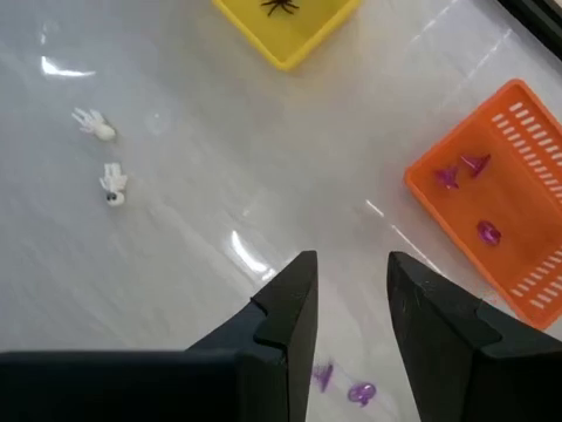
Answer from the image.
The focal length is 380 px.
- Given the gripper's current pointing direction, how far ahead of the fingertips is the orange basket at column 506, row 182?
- 0.219 m
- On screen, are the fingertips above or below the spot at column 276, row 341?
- Above
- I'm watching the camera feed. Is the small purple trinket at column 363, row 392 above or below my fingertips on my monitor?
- Below
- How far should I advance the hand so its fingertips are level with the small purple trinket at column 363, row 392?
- 0.155 m
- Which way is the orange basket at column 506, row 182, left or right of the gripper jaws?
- Right
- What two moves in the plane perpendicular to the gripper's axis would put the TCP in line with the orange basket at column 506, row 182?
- 0.146 m right; 0.037 m down
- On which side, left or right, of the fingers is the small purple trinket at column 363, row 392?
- Right
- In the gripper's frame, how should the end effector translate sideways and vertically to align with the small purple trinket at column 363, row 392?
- 0.023 m right; 0.206 m down
